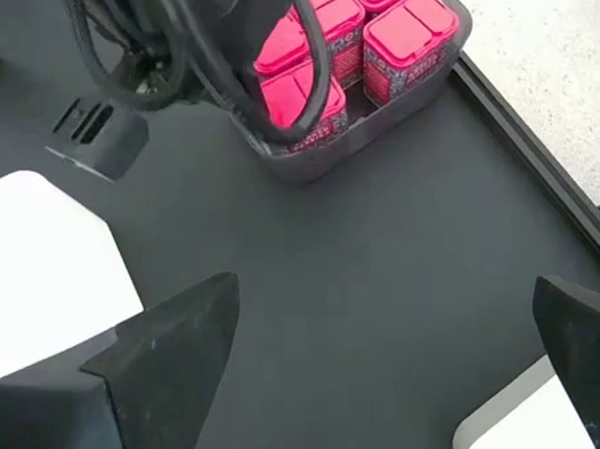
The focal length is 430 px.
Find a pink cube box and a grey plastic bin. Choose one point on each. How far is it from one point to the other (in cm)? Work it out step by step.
Pink cube box: at (409, 35), depth ~ 31.9 cm
Grey plastic bin: at (302, 166), depth ~ 34.3 cm
Gap in the image plane ~ 12.5 cm
Depth gap = 34.3 - 31.9 = 2.4 cm
Straight-line distance = sqrt(gap in the image plane**2 + depth gap**2) = sqrt(12.5**2 + 2.4**2) = 12.7 cm
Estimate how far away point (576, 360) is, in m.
0.090
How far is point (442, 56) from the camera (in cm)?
33.9
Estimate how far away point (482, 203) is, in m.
0.373
